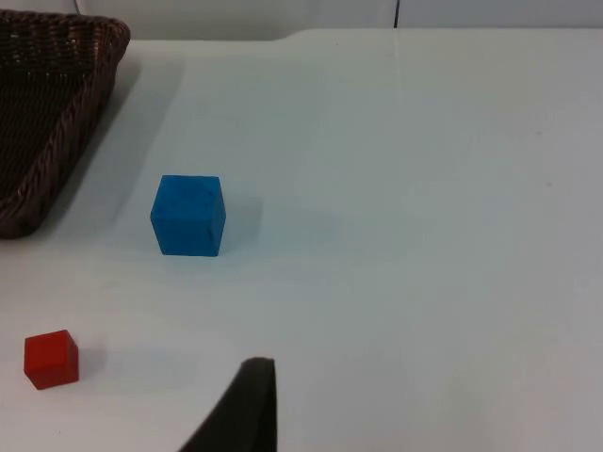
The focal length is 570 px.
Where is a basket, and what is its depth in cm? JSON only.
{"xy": [59, 58], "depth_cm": 63.7}
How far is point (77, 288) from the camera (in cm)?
47.9
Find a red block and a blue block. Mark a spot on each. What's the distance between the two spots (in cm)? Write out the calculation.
Red block: pixel (51, 366), depth ~ 40.3 cm
Blue block: pixel (187, 214), depth ~ 46.5 cm
Difference across the image ~ 13.6 cm
Depth difference = 46.5 - 40.3 = 6.2 cm
Straight-line distance = sqrt(difference across the image**2 + depth difference**2) = sqrt(13.6**2 + 6.2**2) = 14.9 cm
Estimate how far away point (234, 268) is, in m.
0.490
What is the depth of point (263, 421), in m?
0.087
